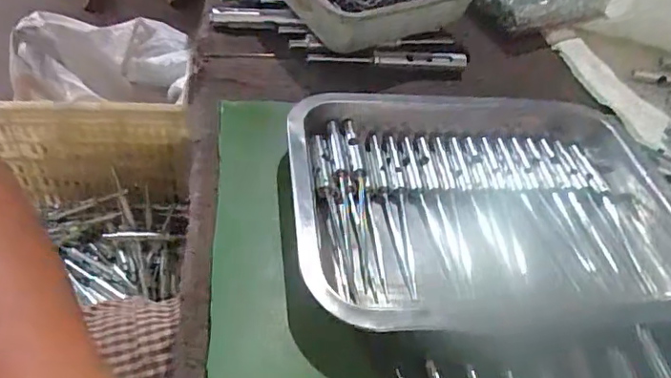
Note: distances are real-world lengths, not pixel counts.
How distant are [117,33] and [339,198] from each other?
2.816 feet

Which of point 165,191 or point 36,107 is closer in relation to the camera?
point 36,107

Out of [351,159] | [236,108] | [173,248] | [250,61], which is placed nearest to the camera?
[351,159]

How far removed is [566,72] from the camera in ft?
1.76

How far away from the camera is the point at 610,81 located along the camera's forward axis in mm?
533

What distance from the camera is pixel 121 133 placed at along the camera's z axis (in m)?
0.85

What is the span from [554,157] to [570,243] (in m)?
0.07

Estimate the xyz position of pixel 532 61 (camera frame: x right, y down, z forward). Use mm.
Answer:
(194, -127, 546)

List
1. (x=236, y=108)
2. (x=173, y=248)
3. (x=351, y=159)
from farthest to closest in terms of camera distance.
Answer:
(x=173, y=248), (x=236, y=108), (x=351, y=159)

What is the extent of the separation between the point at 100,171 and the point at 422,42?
0.65 metres

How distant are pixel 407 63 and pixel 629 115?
19.7cm

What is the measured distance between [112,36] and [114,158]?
11.76 inches

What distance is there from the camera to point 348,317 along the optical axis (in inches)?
11.13

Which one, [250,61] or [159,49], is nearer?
[250,61]

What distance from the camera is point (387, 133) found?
0.42m

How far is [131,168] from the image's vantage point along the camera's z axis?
903 millimetres

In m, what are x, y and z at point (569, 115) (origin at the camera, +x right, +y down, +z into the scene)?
(0.181, -0.058, 0.432)

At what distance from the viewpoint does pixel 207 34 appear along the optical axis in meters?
0.48

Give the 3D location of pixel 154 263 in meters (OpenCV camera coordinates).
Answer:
(-0.311, 0.128, 0.918)

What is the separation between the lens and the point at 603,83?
532 mm

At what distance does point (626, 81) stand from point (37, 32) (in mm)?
890

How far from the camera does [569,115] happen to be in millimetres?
432

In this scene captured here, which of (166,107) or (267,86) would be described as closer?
(267,86)
